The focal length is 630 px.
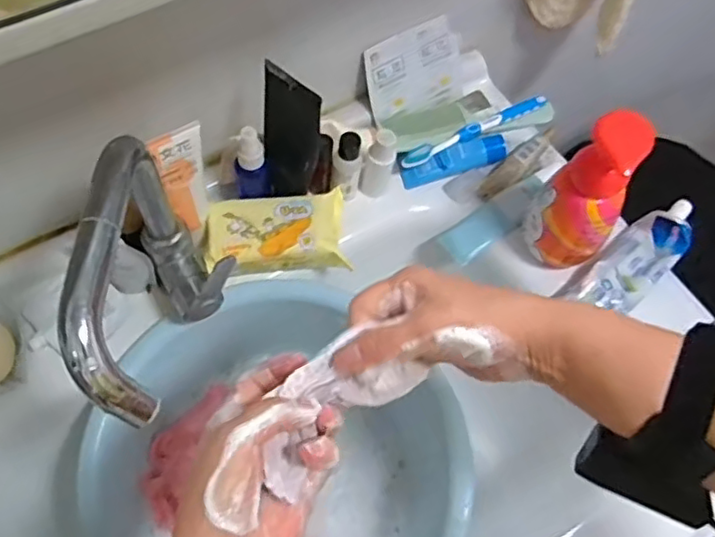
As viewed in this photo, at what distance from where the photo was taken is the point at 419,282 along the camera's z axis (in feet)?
1.223

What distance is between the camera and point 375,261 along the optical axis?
63.8 centimetres

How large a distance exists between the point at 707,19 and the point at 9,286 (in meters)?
1.698

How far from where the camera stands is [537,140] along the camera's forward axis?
25.95 inches

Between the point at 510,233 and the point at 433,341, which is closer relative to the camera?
the point at 433,341

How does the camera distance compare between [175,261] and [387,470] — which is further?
[387,470]

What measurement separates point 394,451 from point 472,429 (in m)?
0.143

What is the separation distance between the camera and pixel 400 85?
0.651 m

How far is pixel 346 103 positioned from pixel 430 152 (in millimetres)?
106

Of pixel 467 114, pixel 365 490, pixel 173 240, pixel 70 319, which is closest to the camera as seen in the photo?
pixel 70 319

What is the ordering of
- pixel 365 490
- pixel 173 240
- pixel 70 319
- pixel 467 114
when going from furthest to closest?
pixel 467 114
pixel 365 490
pixel 173 240
pixel 70 319

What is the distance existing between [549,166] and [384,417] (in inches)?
11.91

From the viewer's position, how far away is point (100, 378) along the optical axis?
0.328 m

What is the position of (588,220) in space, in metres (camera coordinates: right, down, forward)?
(0.192, -0.040, 0.541)

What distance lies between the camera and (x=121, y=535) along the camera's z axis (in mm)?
507

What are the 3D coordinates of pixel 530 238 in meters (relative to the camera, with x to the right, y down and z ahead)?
(0.161, -0.028, 0.601)

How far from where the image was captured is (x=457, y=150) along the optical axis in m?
0.638

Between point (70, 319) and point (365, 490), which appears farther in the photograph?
point (365, 490)

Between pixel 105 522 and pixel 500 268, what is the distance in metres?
0.423

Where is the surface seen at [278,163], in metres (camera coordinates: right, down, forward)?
(-0.070, -0.093, 0.559)

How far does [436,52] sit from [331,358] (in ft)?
1.324

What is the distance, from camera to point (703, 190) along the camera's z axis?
1.117 metres

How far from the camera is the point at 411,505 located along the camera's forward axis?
580mm
